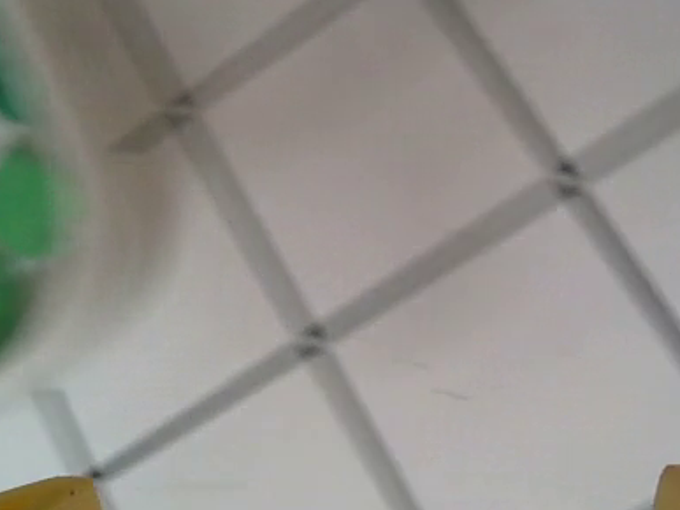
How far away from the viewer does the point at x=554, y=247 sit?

219 mm

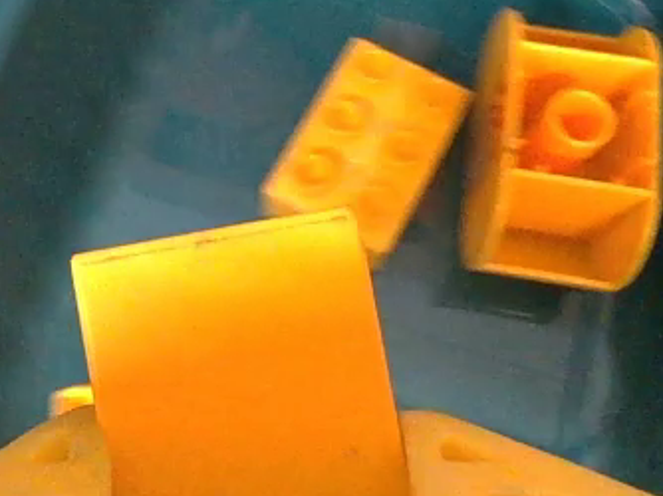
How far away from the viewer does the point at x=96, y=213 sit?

196 mm

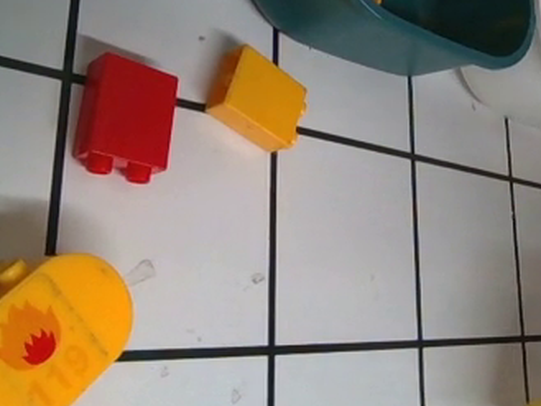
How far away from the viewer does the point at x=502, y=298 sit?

399 mm

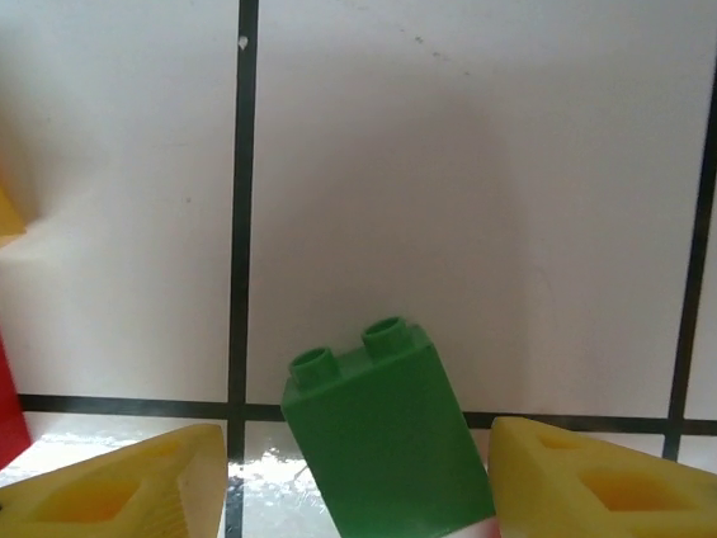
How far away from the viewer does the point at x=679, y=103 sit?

106 mm

